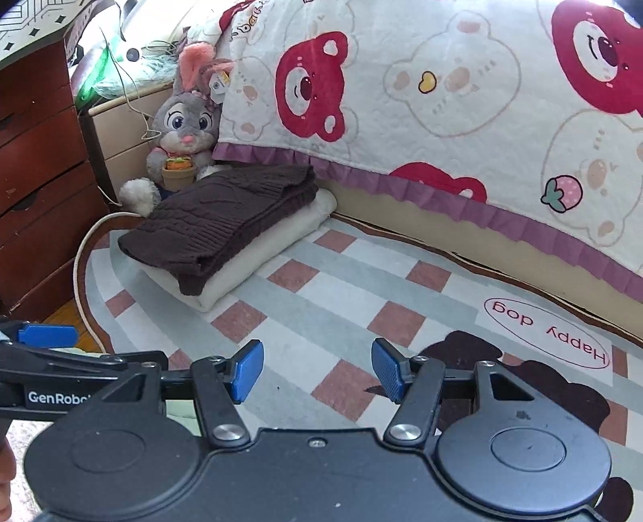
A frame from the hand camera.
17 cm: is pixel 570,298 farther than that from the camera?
yes

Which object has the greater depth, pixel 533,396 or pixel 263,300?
pixel 263,300

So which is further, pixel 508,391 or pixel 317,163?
pixel 317,163

